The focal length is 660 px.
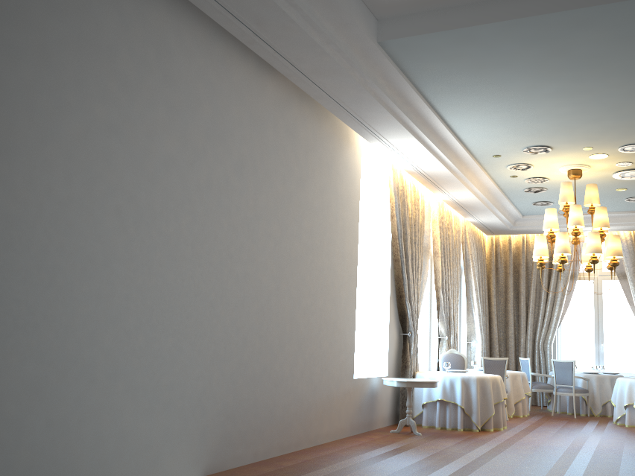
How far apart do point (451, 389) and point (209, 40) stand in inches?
256

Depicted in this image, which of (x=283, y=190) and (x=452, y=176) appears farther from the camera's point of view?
(x=452, y=176)

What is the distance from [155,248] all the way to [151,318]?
22.6 inches

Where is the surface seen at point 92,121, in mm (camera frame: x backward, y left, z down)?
(-4904, 1652, -860)

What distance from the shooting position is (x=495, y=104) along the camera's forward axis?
836 cm

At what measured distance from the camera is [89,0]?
491 cm

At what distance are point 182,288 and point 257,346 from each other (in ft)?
4.60

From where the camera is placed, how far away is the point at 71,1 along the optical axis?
476 cm

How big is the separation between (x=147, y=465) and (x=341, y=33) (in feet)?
14.1

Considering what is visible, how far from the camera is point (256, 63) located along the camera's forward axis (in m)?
7.04

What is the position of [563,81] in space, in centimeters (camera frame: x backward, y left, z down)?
(-755, -283, -180)

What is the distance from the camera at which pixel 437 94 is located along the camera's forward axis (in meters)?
8.12

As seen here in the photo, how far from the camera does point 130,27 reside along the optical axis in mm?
5297

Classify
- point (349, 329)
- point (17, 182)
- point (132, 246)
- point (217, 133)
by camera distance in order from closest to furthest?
point (17, 182), point (132, 246), point (217, 133), point (349, 329)

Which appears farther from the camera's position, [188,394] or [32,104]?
[188,394]

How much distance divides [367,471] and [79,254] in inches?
140

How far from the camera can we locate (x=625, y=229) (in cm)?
1484

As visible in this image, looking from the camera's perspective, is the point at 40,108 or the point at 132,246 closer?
the point at 40,108

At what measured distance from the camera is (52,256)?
178 inches

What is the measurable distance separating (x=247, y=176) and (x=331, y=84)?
57.7 inches

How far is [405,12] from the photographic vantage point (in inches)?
262

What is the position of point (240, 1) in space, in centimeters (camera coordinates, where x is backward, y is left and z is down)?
(-562, 65, -200)

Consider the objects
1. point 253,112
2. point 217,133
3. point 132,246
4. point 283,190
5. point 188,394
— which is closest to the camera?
point 132,246
